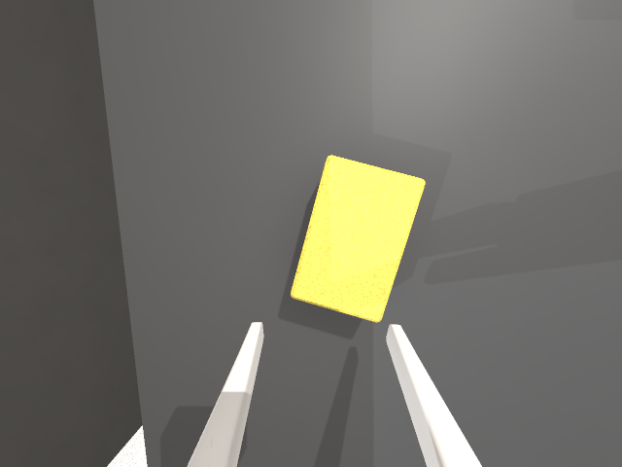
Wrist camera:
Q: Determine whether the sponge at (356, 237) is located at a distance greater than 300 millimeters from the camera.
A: no
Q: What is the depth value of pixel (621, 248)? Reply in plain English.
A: It's about 151 millimeters away.
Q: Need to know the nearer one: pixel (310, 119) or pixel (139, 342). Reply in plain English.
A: Pixel (310, 119), I think.
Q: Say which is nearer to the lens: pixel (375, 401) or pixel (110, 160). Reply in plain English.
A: Going with pixel (375, 401).
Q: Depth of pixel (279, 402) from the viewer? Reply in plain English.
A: It's 180 millimeters away.
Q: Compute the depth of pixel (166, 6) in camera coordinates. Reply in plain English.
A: Close to 156 millimeters.
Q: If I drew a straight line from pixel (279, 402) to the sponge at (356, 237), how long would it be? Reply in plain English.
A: Straight line: 145 millimeters.
